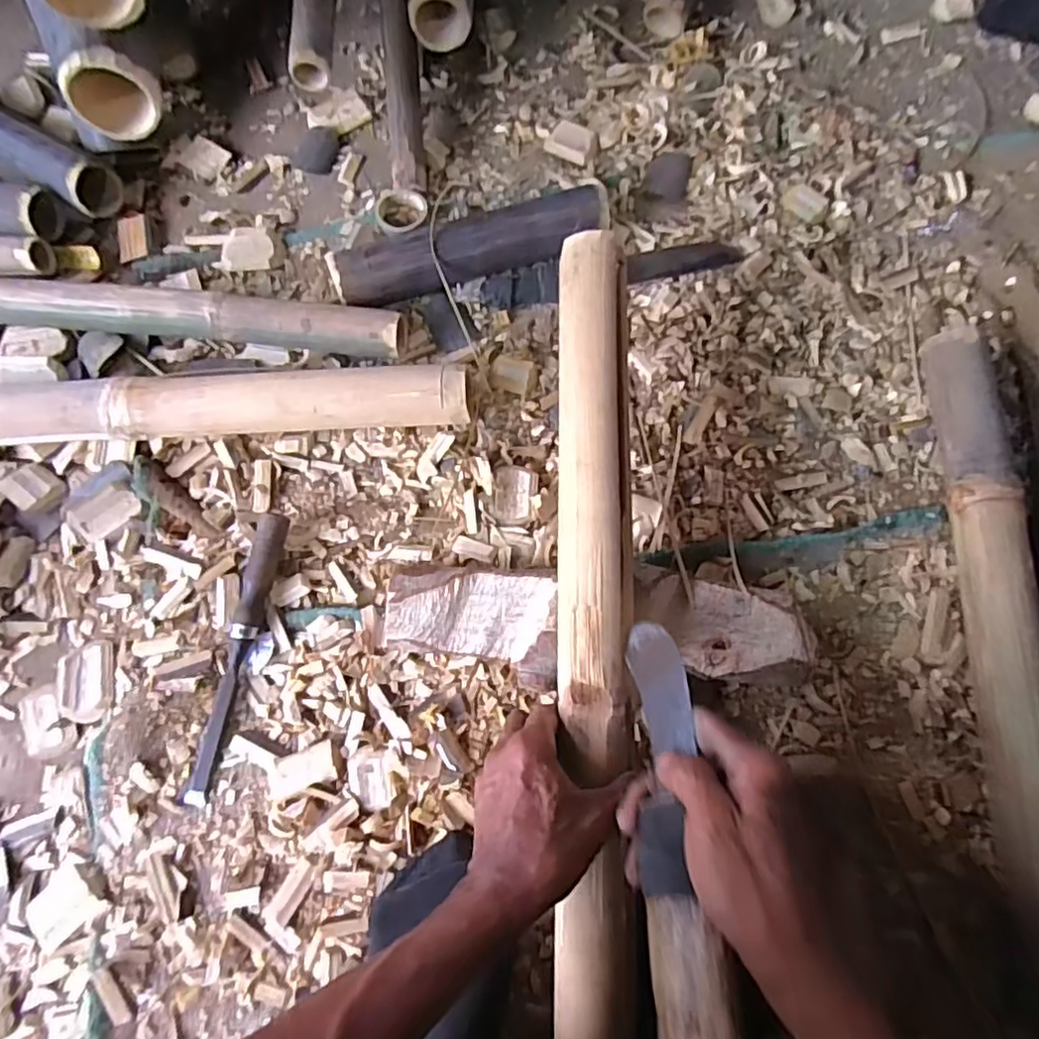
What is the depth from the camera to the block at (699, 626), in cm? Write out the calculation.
Edge pixels: (381, 631), (804, 626)
True span across the line of sight ≈ 34.6 cm
Apparent span = √((804 − 381)² + (631 − 626)²) = 423 px
Focal length ≈ 630 px
Distance from the camera = focal length × true span ÷ apparent span = 630 × 34.6 ÷ 423 = 51.5 cm
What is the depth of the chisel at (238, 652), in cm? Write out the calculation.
Edge pixels: (275, 514), (194, 806)
True span across the line of sight ≈ 25.8 cm
Apparent span = √((275 − 194)² + (806 − 514)²) = 303 px
Distance from the camera = focal length × true span ÷ apparent span = 630 × 25.8 ÷ 303 = 53.6 cm
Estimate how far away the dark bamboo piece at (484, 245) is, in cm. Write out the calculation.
Edge pixels: (333, 284), (608, 212)
True span across the line of sight ≈ 27.8 cm
Apparent span = √((608 − 333)² + (284 − 212)²) = 284 px
Distance from the camera = focal length × true span ÷ apparent span = 630 × 27.8 ÷ 284 = 61.7 cm
